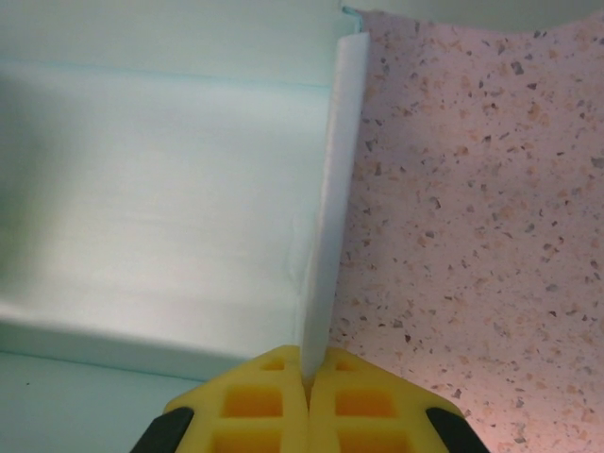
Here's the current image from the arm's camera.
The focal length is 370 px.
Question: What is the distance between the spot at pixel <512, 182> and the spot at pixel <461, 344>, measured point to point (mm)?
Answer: 56 millimeters

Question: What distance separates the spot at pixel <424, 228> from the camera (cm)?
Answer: 12.3 centimeters

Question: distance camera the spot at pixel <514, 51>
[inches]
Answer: 4.8 inches

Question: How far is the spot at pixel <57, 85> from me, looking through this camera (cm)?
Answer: 13.2 centimeters

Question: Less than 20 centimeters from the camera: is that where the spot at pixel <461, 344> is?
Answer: yep

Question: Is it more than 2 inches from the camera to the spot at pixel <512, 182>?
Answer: yep

